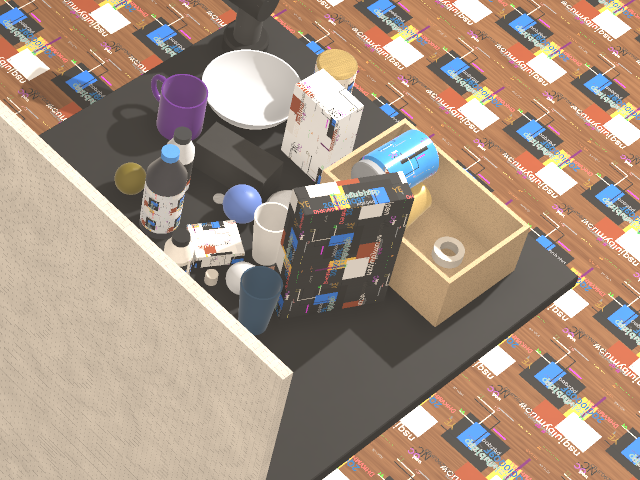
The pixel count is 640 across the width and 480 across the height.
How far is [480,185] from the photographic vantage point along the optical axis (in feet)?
12.03

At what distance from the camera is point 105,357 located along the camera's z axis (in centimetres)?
332.5

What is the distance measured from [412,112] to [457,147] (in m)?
0.13

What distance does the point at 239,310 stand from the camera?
11.544ft

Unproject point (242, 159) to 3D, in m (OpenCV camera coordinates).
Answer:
(-0.132, -0.138, 3.698)

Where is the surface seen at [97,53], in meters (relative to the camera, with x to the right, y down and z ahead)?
(-0.494, -0.414, 4.805)

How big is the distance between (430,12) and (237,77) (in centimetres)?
126.4

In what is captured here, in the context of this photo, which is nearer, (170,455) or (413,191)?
(170,455)

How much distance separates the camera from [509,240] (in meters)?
3.60

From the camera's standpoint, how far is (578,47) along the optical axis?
5.06 meters

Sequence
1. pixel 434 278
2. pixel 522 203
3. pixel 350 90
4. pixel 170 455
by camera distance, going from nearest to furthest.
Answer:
pixel 170 455, pixel 434 278, pixel 350 90, pixel 522 203

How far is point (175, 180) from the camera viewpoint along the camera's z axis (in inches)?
139.26

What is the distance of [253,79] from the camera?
3.89 metres

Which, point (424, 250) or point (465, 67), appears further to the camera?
point (465, 67)

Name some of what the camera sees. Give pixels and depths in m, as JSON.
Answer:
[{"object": "bottle", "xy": [163, 194], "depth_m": 3.549}, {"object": "cup", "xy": [268, 232], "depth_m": 3.558}]

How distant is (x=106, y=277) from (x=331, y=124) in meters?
0.62

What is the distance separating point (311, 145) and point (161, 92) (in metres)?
0.28

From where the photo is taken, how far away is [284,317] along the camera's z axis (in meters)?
3.57
